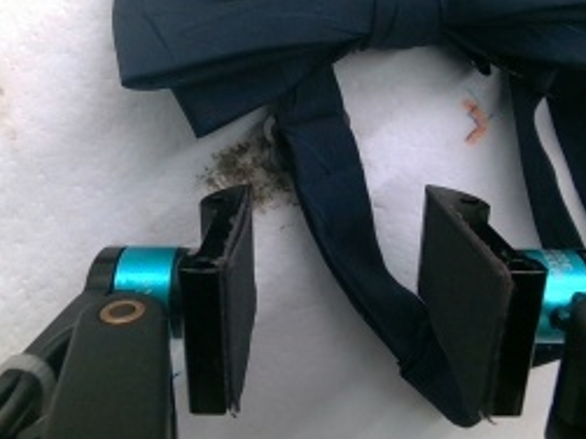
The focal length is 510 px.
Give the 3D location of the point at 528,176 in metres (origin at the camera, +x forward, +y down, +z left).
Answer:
(0.123, -0.011, -0.057)

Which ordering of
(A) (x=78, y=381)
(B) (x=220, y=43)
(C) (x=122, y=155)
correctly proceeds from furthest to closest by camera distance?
(C) (x=122, y=155) > (B) (x=220, y=43) > (A) (x=78, y=381)

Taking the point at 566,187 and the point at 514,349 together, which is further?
the point at 566,187

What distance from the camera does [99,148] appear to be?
117 millimetres

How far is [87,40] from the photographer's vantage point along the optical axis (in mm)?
119

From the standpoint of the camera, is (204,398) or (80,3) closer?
(204,398)

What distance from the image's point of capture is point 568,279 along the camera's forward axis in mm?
77

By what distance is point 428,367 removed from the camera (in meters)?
0.098

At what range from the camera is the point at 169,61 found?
0.308 feet

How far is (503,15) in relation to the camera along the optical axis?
10.8 cm

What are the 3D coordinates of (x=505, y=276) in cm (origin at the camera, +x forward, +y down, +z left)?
(6.9, 0.8, -2.9)

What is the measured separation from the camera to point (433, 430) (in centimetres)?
11.8

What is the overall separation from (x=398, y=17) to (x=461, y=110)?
3.0 cm

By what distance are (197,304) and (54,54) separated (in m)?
0.081

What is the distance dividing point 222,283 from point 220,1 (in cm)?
6.5

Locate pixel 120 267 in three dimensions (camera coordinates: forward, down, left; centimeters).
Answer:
(7.9, 0.7, 2.7)

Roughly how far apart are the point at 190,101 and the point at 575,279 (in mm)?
75

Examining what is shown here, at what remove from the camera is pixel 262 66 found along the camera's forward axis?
0.104m

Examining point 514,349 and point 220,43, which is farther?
point 220,43

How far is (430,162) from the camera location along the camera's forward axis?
4.85 inches

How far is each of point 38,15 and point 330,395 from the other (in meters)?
0.113

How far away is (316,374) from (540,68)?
0.286 feet

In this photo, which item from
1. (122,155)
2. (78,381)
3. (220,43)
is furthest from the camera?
(122,155)
